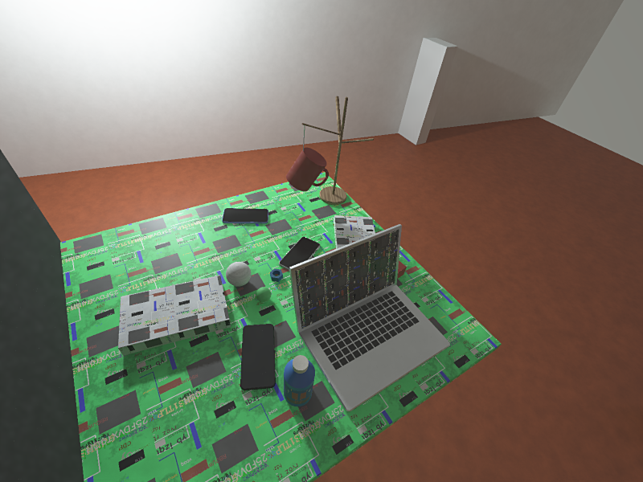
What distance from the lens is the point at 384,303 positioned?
0.89m

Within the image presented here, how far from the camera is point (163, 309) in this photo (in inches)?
31.32

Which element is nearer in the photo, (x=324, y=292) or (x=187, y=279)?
(x=324, y=292)

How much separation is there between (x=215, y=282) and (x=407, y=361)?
20.46 inches

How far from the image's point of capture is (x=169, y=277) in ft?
2.98

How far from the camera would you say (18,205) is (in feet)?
2.45

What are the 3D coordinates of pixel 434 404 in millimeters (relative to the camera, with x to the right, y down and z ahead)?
(553, 801, 1617)

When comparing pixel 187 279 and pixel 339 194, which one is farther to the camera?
pixel 339 194

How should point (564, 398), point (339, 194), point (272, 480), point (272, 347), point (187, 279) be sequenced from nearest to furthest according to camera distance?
point (272, 480), point (272, 347), point (187, 279), point (339, 194), point (564, 398)

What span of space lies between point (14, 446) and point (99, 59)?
2624 mm

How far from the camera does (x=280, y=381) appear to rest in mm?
733

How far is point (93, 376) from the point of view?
707mm

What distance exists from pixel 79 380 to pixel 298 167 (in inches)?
29.69

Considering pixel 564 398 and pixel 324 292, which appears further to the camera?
pixel 564 398

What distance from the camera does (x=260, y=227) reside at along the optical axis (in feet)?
3.54

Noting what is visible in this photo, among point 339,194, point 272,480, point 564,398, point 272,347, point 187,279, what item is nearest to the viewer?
point 272,480

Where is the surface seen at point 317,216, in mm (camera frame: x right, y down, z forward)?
(-15, -85, 1146)

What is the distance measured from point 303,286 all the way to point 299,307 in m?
0.06

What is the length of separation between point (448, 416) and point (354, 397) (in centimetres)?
114.2

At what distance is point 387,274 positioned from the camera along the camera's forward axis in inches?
35.36

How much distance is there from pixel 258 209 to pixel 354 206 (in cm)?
34.7

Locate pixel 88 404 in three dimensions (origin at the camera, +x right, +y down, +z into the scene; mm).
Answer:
(-470, 331, 667)

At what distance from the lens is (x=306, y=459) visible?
24.94 inches
